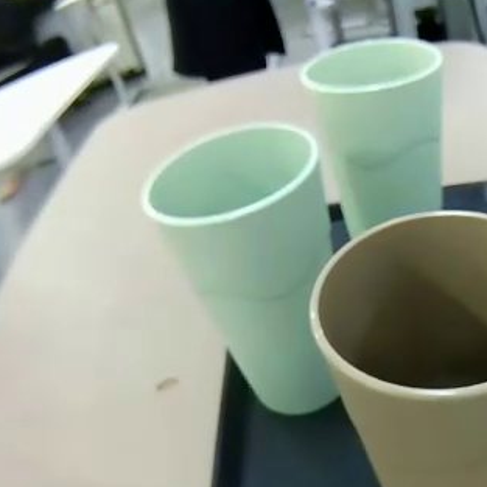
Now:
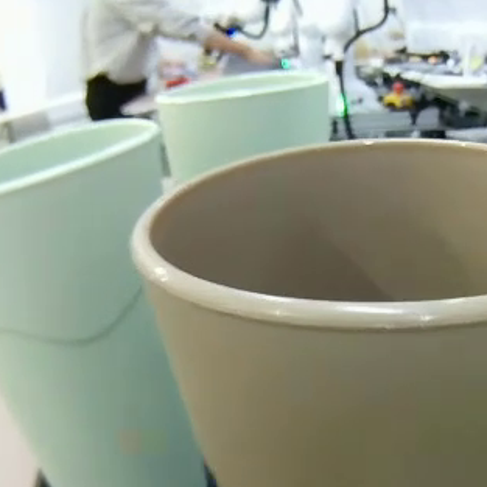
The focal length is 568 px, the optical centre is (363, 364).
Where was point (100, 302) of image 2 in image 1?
[291, 272]
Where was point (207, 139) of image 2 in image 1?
[349, 120]
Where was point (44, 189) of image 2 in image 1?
[256, 216]
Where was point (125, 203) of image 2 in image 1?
[306, 212]
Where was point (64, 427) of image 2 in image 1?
[262, 343]
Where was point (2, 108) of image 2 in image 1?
out of view
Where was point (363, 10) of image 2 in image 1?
out of view
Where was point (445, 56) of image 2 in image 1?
out of view
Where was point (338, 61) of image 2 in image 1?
out of view
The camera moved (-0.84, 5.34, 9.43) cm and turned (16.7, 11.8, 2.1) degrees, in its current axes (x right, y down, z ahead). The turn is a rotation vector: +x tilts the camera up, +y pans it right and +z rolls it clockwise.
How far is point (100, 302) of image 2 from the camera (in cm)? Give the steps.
Match in image 1: (291, 272)
Lens distortion: too large to triangulate
Estimated depth ≈ 15.7 cm
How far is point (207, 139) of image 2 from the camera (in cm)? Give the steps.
Match in image 1: (349, 120)
Lens distortion: too large to triangulate
Estimated depth ≈ 23.1 cm
